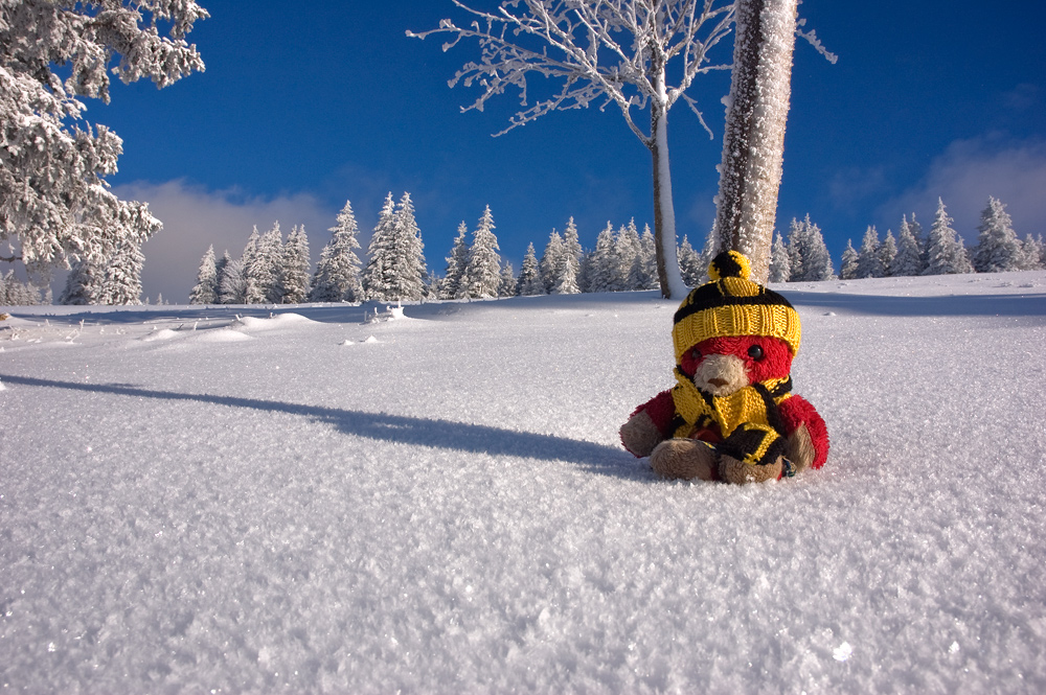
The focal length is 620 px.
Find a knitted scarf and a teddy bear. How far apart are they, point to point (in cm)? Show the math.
Knitted scarf: at (736, 417), depth ~ 64.1 cm
Teddy bear: at (731, 389), depth ~ 63.6 cm
Difference in the image plane ~ 3.0 cm
Depth difference = 64.1 - 63.6 = 0.5 cm
Straight-line distance = sqrt(difference in the image plane**2 + depth difference**2) = sqrt(3.0**2 + 0.5**2) = 3.0 cm
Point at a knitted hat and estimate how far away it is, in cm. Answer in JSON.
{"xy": [732, 308], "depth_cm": 65.0}
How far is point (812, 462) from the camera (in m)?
0.611
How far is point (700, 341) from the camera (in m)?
0.662
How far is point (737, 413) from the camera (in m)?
0.640
